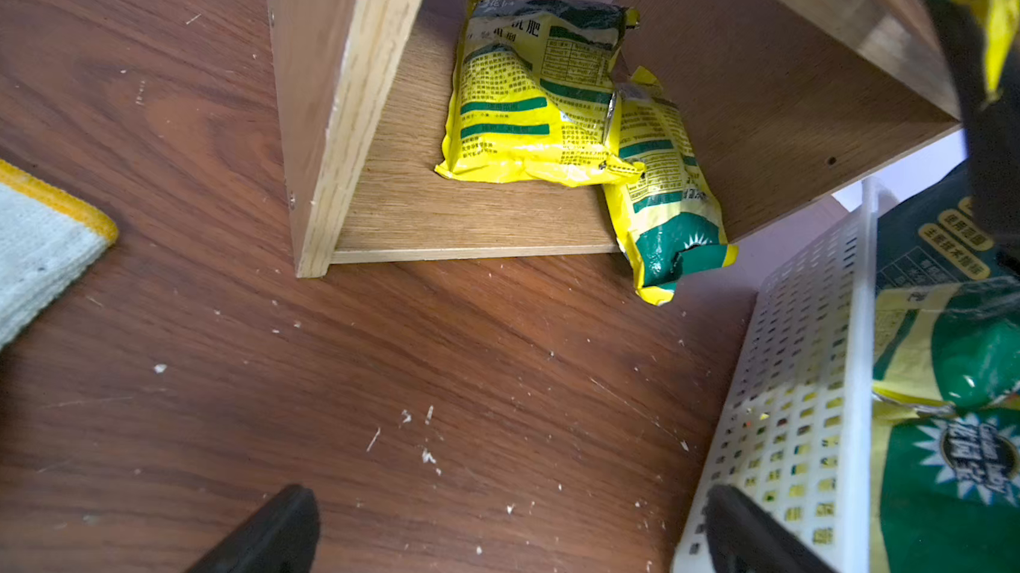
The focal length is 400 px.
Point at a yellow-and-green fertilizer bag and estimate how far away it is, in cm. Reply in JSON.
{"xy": [534, 123], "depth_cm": 21.4}
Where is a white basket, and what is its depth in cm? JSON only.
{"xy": [792, 436], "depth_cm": 19.1}
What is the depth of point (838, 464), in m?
0.154
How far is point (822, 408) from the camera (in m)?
0.186
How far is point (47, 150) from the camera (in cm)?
15.0
